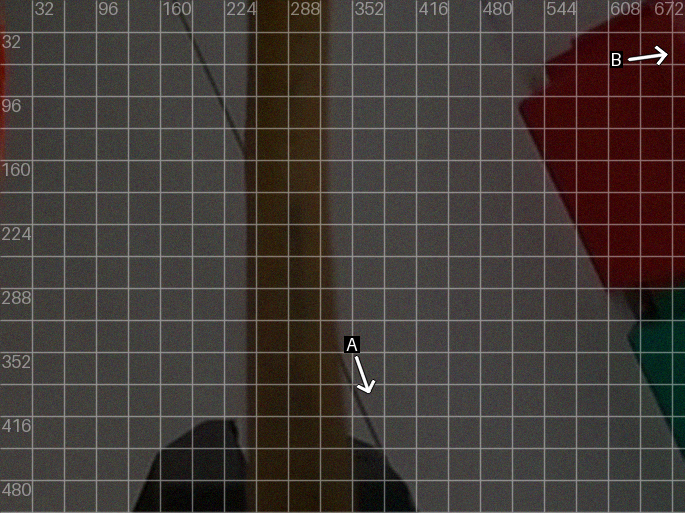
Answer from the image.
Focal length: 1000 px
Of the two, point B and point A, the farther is point B.
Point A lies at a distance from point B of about 0.23 m.
